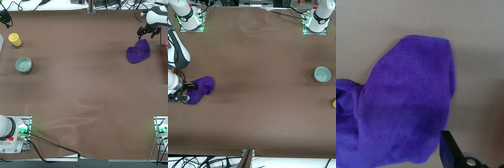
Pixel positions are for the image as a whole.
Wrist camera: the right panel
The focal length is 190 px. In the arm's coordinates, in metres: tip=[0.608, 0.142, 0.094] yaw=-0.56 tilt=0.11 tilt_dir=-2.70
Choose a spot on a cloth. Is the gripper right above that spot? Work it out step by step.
Cloth: at (390, 103)
Going straight down, the gripper lands at: (393, 100)
Gap right in the picture ≈ -0.005 m
Gap up in the picture ≈ -0.004 m
Picture right, in the arm's axes = (cos(yaw), sin(yaw)) = (cos(-0.56), sin(-0.56)) = (0.847, -0.531)
Picture up, in the arm's axes = (-sin(yaw), cos(yaw)) = (0.531, 0.847)
Move = gap right * picture right + gap up * picture up = -0.005 * (0.847, -0.531) + (-0.004) * (0.531, 0.847) = (-0.006, -0.001) m
Goal = tip + move = (0.608, 0.142) + (-0.006, -0.001) = (0.602, 0.141) m
Distance to move = sqrt((-0.006)^2 + (-0.001)^2) = 0.006 m
Lined up (within 0.02 m)? 0.006 < 0.02, so yes
